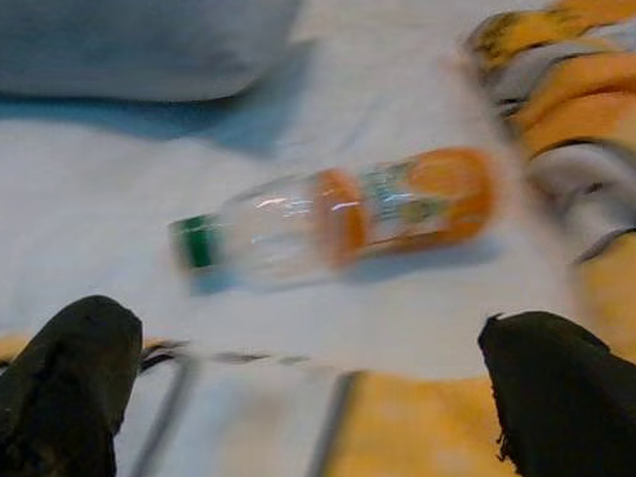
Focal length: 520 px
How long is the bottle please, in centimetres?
approx. 17.5 centimetres
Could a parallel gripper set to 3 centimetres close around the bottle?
no
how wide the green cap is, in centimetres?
approx. 2.3 centimetres
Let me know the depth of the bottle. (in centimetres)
approx. 30.5 centimetres
